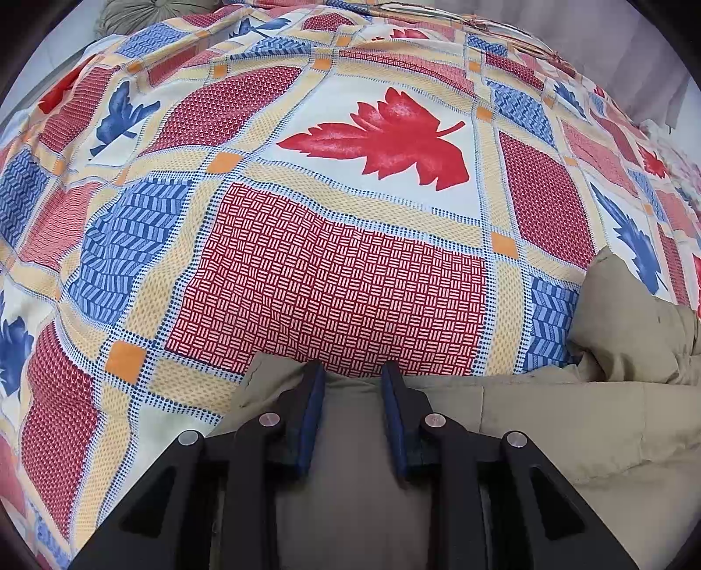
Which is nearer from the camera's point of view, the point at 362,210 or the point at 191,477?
the point at 191,477

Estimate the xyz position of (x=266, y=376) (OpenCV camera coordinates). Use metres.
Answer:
(-0.033, 0.029, 0.098)

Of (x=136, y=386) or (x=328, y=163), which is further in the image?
(x=328, y=163)

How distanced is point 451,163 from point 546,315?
126 mm

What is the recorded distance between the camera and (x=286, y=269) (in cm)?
11.5

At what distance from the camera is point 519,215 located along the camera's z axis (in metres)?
0.16

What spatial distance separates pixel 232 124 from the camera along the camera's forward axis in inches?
6.06

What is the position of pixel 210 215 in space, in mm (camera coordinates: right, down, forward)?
(-73, -44, 120)

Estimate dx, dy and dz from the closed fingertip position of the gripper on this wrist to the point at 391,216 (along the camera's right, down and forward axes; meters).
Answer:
(0.021, -0.080, 0.011)

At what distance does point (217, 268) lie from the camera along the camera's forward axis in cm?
11.0

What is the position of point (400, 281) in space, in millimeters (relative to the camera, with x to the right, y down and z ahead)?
(22, -9, 121)

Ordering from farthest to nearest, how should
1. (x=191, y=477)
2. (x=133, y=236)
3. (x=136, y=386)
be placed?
(x=133, y=236) → (x=136, y=386) → (x=191, y=477)

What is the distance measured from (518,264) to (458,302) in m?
0.06

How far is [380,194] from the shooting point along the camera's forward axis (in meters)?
0.15

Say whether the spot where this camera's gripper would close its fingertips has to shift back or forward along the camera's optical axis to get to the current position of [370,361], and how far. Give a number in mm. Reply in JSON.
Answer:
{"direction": "back", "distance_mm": 21}

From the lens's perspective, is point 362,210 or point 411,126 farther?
point 411,126

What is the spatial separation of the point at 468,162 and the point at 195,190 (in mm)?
192

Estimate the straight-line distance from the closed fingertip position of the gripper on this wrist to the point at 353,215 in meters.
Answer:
0.08

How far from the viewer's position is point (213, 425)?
0.300 ft

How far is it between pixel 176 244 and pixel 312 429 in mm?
106

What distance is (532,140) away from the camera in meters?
0.21

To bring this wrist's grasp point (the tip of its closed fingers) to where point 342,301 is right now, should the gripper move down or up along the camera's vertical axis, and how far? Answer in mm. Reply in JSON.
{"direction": "up", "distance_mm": 34}

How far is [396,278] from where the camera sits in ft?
0.40

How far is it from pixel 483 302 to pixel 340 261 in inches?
2.80

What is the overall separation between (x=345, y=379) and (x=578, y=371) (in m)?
0.13

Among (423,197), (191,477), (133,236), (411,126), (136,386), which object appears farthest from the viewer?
(411,126)

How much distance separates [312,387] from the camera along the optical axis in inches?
3.59
